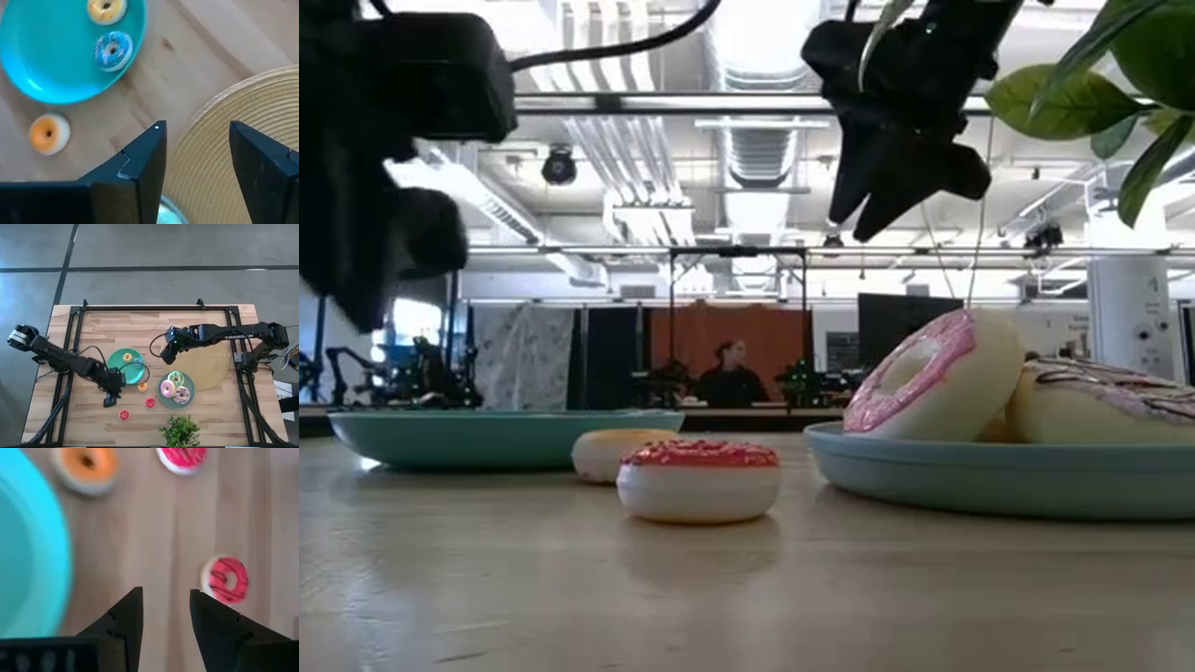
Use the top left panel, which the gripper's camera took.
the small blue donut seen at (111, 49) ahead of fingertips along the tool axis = 17.8 cm
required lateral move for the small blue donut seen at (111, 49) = left
